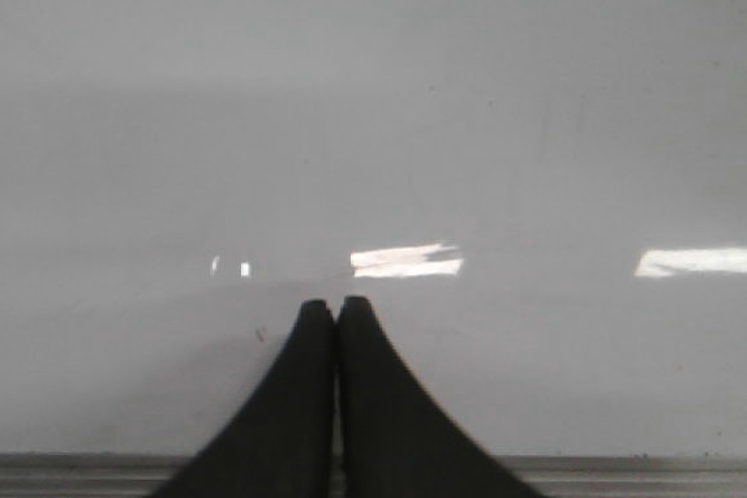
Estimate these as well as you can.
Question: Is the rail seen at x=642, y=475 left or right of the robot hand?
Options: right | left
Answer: right

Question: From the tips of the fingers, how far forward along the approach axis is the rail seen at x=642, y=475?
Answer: 1.5 cm

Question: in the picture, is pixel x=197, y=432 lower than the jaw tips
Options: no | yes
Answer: yes

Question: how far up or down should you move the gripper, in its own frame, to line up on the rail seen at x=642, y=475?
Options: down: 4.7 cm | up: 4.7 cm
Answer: down: 4.7 cm

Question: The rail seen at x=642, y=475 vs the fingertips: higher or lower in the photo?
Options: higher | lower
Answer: lower

